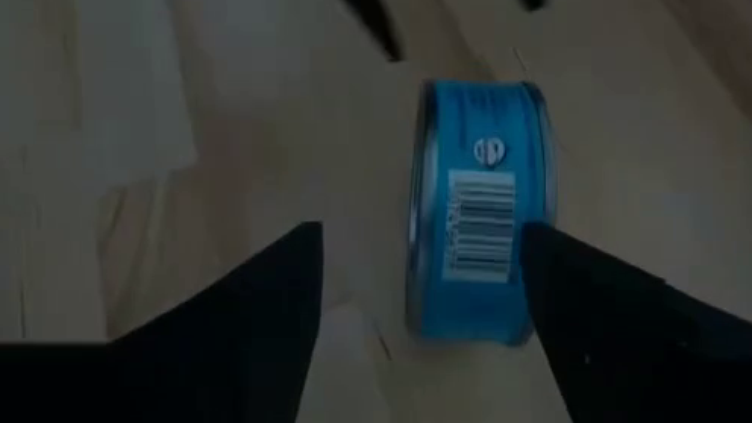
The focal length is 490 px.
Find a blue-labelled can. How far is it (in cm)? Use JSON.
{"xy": [482, 178], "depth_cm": 12.6}
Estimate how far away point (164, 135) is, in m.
0.220
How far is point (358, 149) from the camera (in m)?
0.220
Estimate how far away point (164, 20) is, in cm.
24.9
